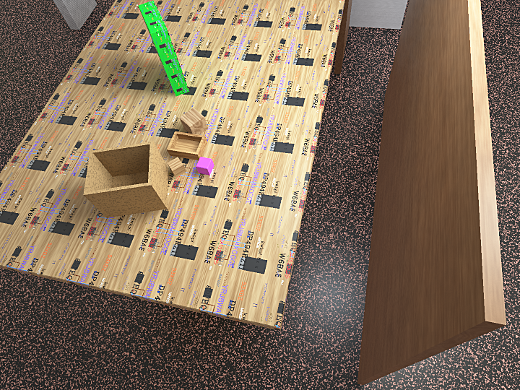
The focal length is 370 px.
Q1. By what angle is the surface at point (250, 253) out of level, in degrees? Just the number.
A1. 0

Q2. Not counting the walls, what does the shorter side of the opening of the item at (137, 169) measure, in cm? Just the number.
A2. 11.0

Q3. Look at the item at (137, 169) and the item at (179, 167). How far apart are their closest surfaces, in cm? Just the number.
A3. 0.7

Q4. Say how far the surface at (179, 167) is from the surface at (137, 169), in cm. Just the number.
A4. 11.5

